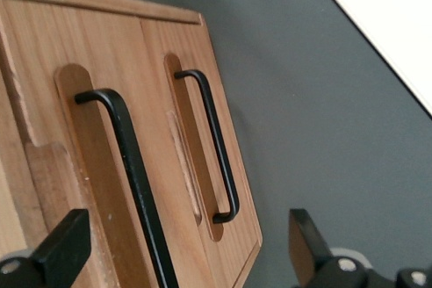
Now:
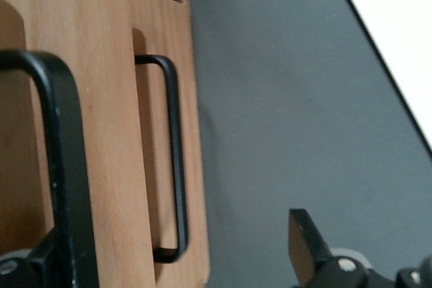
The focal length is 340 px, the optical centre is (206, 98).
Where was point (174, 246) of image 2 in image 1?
[227, 210]
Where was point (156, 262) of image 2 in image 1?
[216, 222]
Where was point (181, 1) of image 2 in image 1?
[199, 23]
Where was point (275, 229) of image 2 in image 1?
[309, 192]
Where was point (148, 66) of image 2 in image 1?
[185, 79]
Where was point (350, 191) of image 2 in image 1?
[364, 149]
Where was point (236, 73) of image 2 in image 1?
[253, 71]
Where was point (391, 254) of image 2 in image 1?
[408, 195]
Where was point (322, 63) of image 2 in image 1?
[321, 50]
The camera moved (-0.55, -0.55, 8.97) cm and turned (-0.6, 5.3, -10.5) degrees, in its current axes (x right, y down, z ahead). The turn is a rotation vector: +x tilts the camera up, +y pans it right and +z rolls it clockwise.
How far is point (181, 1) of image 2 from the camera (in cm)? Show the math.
Same point in image 1: (199, 23)
Lens distortion: small
Corrected for the turn = (199, 23) rotated by (0.6, -5.3, 10.5) degrees = (182, 16)
Shift in y = 16 - 1 = 15 px
Pixels from centre = 16 - 98 = -82 px
Depth = (focal length × move down - pixels from centre × move ahead) / shift = (340 × (-0.55) - (-82) × 8.97) / 15 = (-187 - (-735.54)) / 15 = 548.54 / 15 = 36.6 cm
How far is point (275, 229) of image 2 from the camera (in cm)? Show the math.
Same point in image 1: (309, 192)
Lens distortion: small
Corrected for the turn = (309, 192) rotated by (0.6, -5.3, 10.5) degrees = (258, 200)
Shift in y = 200 - 229 = -29 px
Pixels from centre = 200 - 98 = 102 px
Depth = (focal length × move down - pixels from centre × move ahead) / shift = (340 × (-0.55) - 102 × 8.97) / (-29) = (-187 - 914.94) / (-29) = -1101.94 / (-29) = 38.0 cm
